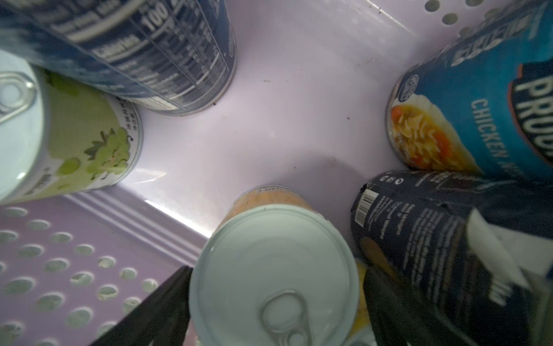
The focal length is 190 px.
What direction, left or right, puts the gripper in line with the blue soup can at pixel (463, 119)?
=> Right.
Give the along-axis distance from the fingertip plane to the green-label can at pixel (83, 150). No need to be exact. Spell it out.
=> Two centimetres.
In the tool frame, what is the left/right and up/down move toward the pale-lidded can at pixel (274, 269)? No need to be exact. Spell it out.
=> Left by zero centimetres, up by two centimetres.
With 0.9 centimetres more along my pointing direction, would I still be short of the blue soup can at pixel (463, 119)? Yes or no?
=> Yes.
Checking alignment with the green-label can at pixel (83, 150): does the arm go left or right?
=> Left.
